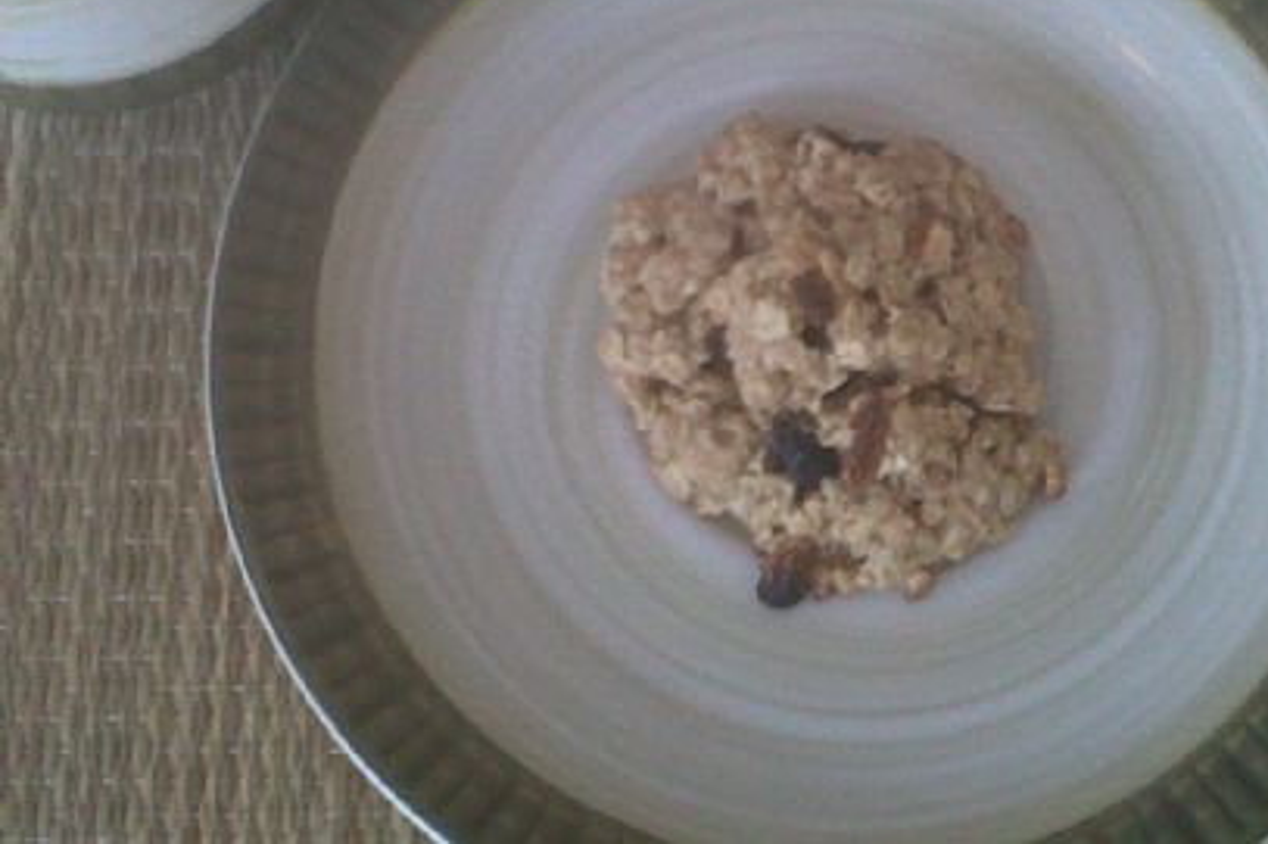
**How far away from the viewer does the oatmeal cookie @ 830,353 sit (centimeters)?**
About 41.5 centimeters from the camera.

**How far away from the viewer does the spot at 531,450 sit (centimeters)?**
About 42.7 centimeters from the camera.

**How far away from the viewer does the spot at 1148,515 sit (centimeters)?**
About 42.5 centimeters from the camera.

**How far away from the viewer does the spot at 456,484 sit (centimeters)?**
About 42.2 centimeters from the camera.

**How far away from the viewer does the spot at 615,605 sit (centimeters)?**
About 42.0 centimeters from the camera.

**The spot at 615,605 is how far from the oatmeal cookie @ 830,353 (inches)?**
roughly 2.0 inches

